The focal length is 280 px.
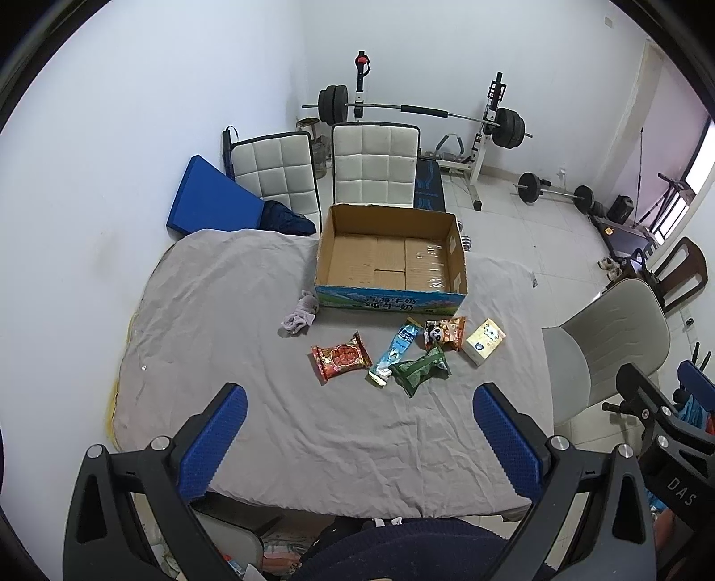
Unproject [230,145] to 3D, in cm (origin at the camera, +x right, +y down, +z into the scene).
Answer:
(-56.3, -69.5, 96.0)

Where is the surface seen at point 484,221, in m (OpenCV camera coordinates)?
(0.954, -0.628, 1.875)

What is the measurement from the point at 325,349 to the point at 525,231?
6.590 ft

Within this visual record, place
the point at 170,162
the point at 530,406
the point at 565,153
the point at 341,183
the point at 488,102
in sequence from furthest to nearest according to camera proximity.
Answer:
1. the point at 565,153
2. the point at 488,102
3. the point at 341,183
4. the point at 170,162
5. the point at 530,406

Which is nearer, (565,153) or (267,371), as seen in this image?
(267,371)

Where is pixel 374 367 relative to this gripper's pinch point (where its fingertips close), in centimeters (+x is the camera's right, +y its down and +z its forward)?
(3.3, 10.2, 44.8)

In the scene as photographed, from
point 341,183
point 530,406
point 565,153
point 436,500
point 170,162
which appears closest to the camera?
point 436,500

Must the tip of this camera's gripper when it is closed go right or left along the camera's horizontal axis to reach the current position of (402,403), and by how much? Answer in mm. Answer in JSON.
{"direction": "right", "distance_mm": 91}

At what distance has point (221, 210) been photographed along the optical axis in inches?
36.38

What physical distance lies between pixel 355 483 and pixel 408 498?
0.364 feet

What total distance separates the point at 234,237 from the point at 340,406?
0.593m

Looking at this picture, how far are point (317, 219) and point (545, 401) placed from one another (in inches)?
47.07

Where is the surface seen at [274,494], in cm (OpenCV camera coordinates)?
(-16.8, 37.5, 42.8)

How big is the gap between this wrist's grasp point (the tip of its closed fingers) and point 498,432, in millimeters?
70

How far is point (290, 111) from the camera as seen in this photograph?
5.160 feet

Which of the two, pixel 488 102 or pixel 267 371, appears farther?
pixel 488 102

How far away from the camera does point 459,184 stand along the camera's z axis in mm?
2117

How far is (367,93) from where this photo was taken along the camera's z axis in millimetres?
1663

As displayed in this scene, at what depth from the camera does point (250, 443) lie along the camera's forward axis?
18.95 inches

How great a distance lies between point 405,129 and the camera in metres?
1.005

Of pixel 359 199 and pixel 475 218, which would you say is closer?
pixel 359 199

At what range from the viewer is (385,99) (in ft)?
5.583

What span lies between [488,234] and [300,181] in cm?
137.5

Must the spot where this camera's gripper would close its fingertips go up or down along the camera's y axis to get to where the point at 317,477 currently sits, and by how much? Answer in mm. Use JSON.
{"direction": "down", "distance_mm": 303}

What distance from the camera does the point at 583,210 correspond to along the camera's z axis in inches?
79.95

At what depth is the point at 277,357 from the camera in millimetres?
589

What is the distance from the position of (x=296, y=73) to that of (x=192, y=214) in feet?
4.998
